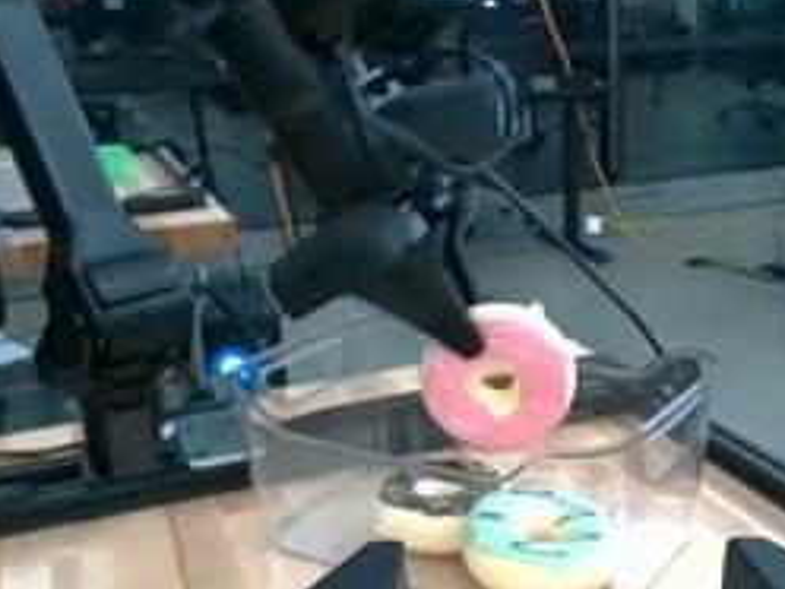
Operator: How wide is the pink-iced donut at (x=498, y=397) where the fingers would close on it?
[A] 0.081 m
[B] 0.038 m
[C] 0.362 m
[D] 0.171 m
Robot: A
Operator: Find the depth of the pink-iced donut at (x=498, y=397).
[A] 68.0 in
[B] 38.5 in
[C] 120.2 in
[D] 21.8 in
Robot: D
